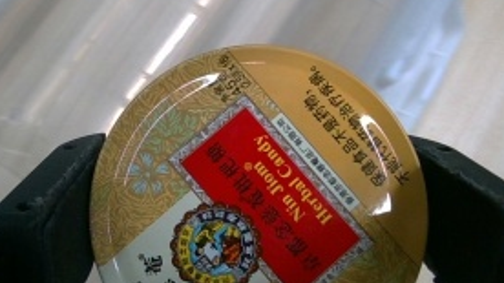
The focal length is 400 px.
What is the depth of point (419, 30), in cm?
25.0
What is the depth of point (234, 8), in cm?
25.2
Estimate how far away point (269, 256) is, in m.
0.08
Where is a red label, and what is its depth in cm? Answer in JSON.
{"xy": [240, 167], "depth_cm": 7.8}
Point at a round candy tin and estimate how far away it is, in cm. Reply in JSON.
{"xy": [260, 216], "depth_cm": 7.7}
